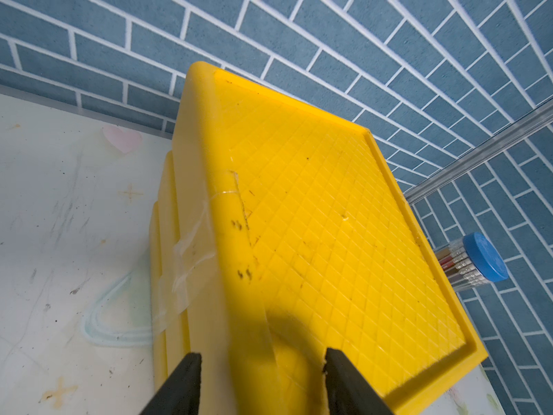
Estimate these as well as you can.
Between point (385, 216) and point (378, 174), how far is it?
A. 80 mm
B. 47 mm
B.
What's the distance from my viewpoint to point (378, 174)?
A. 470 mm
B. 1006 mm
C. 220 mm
C.
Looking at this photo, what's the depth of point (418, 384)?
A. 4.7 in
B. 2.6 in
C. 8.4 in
A.
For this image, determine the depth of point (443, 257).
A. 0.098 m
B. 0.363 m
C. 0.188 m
B.
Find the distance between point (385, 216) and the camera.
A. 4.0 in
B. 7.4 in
B.
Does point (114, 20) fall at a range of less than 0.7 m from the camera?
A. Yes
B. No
A.
